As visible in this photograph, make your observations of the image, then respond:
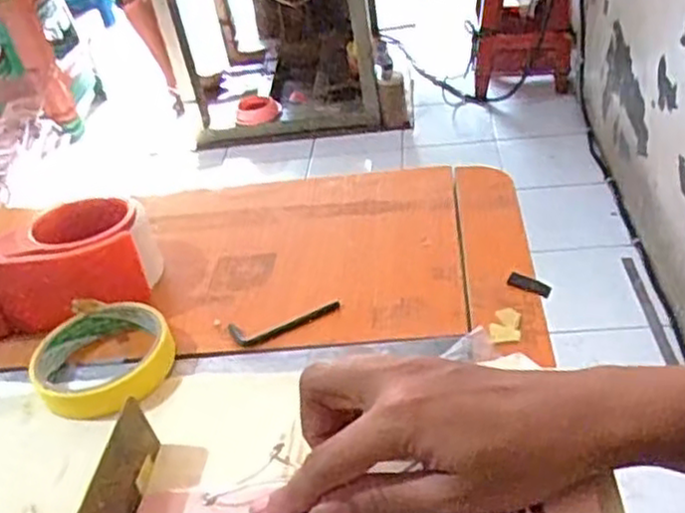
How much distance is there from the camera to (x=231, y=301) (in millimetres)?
545

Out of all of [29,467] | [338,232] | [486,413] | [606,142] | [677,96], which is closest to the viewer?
[486,413]

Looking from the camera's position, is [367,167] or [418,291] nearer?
[418,291]

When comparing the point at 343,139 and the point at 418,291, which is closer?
the point at 418,291

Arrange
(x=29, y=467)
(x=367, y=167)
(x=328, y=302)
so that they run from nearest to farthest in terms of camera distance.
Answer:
(x=29, y=467), (x=328, y=302), (x=367, y=167)

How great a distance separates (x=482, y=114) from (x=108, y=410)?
248.7 cm

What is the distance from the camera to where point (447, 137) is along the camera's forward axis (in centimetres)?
269.3

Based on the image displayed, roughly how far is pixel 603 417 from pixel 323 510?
14.3 cm

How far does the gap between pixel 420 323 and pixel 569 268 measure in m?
1.411

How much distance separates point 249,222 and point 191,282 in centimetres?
8.0

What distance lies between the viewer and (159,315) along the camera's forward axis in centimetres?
51.7

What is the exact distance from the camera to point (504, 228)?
0.585 meters

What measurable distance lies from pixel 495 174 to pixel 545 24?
7.400 ft

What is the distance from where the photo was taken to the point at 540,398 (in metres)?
0.345

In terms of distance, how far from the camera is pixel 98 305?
525 mm

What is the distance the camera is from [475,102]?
2815 mm

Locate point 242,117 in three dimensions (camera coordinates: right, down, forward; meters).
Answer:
(-0.389, -0.541, 2.887)

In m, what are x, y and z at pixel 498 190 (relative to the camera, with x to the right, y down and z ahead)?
(0.135, -0.057, 0.629)

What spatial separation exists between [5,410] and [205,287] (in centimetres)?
15.6

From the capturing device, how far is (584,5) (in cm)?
249.0

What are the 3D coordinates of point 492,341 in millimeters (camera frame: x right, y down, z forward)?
(96, 55, 468)

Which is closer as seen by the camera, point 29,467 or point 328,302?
point 29,467

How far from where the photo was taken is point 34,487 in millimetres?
429
